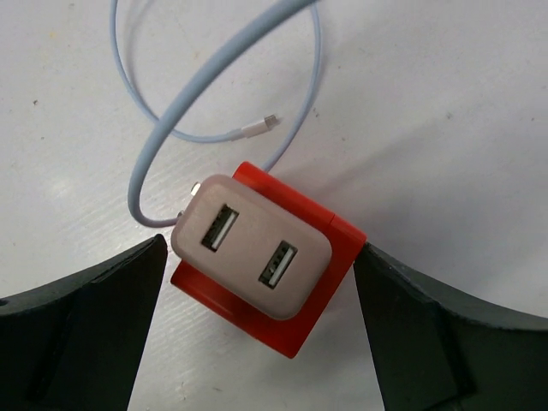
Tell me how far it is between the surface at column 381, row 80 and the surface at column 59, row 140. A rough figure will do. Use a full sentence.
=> distance from the surface at column 381, row 80 to the surface at column 59, row 140 is roughly 0.20 meters
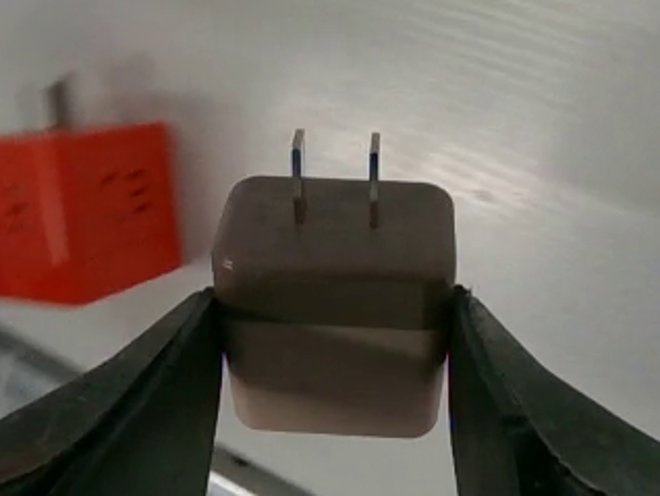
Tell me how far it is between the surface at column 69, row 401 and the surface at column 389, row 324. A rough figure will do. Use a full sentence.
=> distance from the surface at column 69, row 401 to the surface at column 389, row 324 is roughly 0.06 meters
